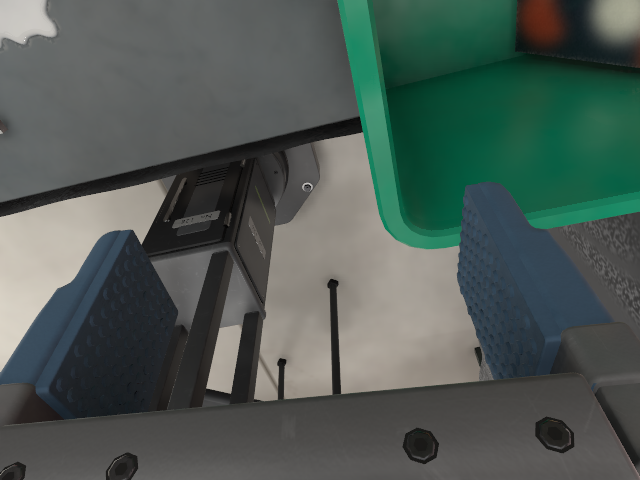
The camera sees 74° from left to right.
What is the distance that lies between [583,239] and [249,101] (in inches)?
13.37

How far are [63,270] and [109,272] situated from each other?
135.6cm

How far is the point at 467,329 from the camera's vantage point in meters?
1.454

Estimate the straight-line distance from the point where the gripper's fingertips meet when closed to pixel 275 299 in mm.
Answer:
1240

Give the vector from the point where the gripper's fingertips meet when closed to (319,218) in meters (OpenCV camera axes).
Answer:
(0.003, -0.064, 1.019)

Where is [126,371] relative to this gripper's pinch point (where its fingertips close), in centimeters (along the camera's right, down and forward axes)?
(-4.6, 3.0, -2.0)

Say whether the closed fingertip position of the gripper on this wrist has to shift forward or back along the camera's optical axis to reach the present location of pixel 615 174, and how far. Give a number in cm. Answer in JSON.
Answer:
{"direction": "forward", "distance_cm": 8.4}

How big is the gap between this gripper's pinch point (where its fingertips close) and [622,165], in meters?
0.190

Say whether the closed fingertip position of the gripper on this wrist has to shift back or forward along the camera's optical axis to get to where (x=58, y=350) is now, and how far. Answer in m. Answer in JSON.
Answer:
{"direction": "back", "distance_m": 0.040}

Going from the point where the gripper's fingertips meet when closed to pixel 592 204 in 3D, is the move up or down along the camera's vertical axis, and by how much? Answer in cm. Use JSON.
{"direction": "up", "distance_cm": 2.2}

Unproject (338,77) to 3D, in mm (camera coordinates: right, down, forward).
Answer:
(16, -144, 374)

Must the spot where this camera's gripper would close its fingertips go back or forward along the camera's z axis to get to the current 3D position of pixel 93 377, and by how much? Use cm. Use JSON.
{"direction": "back", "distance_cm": 3.4}

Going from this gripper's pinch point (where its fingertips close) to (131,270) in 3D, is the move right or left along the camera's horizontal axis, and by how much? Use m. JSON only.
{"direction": "left", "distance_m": 0.049}

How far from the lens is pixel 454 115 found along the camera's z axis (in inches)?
12.07

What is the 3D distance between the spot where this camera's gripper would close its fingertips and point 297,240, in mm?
1068

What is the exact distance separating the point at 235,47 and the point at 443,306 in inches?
46.82

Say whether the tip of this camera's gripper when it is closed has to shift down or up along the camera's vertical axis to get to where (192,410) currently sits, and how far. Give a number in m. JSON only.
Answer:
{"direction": "down", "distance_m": 0.022}

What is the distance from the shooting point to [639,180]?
20.8 centimetres

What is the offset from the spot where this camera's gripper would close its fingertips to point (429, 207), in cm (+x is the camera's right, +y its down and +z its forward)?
(6.5, -2.3, 10.0)

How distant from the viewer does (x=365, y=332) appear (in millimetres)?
1458
